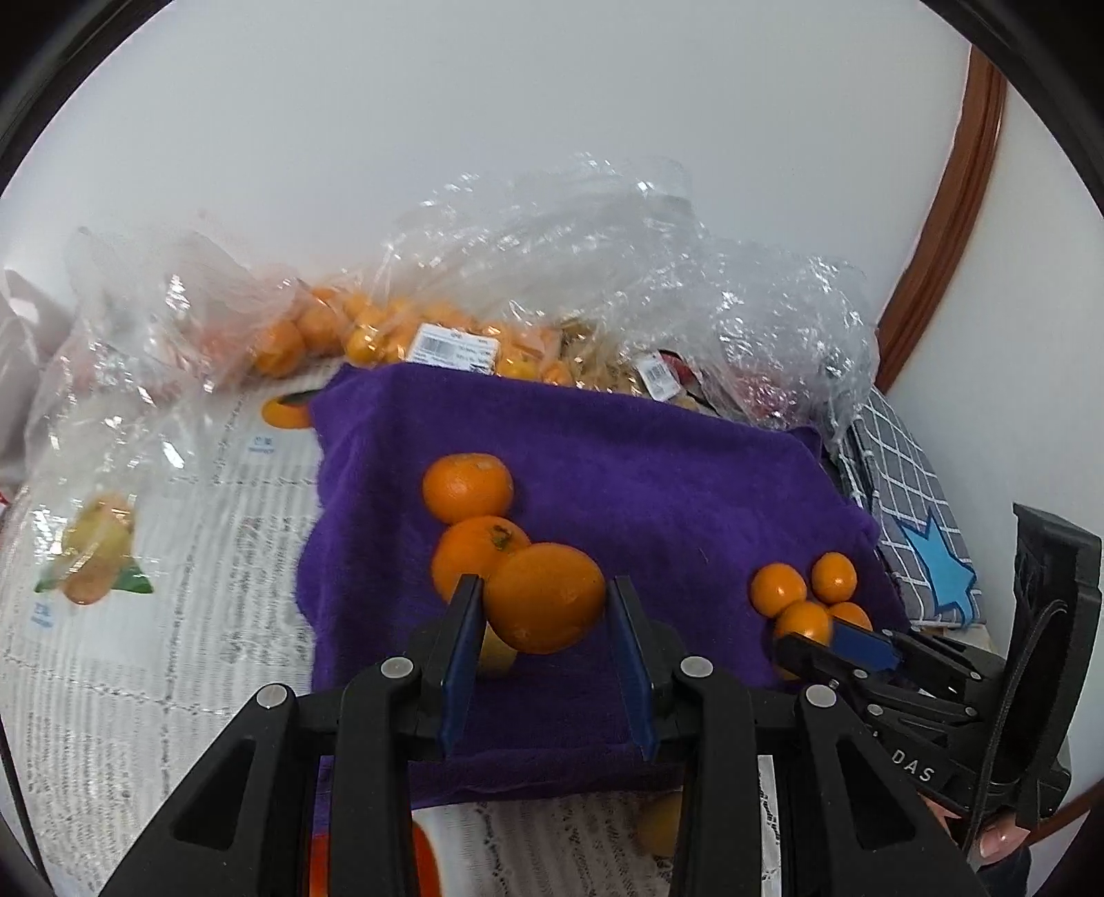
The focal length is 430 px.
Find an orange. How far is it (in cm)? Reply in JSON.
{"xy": [542, 599], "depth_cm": 10.6}
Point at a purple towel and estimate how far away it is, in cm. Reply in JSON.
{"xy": [676, 499], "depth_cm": 26.3}
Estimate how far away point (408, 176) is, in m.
0.265
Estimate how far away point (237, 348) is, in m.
0.198
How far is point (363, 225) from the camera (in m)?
0.277
